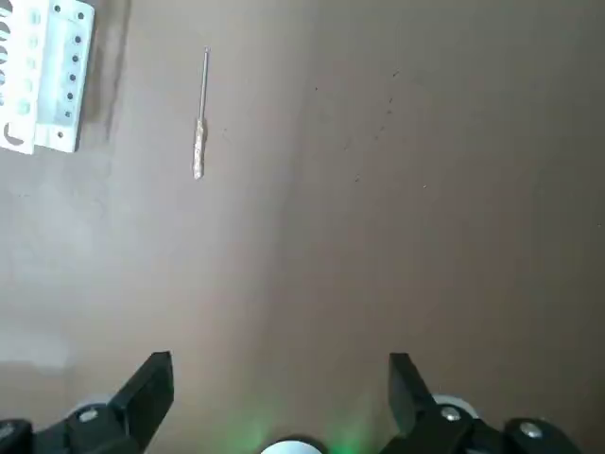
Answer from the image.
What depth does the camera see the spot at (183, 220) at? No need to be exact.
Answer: Measured from the camera, the spot at (183, 220) is 609 millimeters away.
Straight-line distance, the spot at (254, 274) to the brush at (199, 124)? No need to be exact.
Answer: The distance from the spot at (254, 274) to the brush at (199, 124) is 262 millimeters.
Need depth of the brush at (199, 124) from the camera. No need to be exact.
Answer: The range from the camera to the brush at (199, 124) is 576 millimeters.
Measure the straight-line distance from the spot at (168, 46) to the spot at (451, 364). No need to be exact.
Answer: A string stretched from the spot at (168, 46) to the spot at (451, 364) would measure 718 millimeters.
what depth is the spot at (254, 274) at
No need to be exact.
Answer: The spot at (254, 274) appears at a camera distance of 630 millimeters.
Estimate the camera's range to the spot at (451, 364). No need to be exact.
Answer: The camera's distance to the spot at (451, 364) comes out to 667 millimeters.
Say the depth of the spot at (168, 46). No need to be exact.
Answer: The distance from the camera to the spot at (168, 46) is 552 millimeters.
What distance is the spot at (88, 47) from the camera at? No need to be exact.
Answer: In camera coordinates, the spot at (88, 47) has a depth of 541 millimeters.
